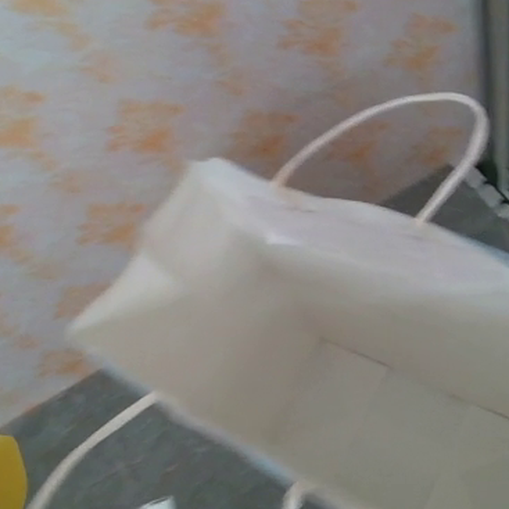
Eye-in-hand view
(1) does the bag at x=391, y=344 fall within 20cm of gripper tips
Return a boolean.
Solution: False
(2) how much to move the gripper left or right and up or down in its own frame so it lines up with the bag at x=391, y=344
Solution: Right by 8.0cm, down by 16.8cm
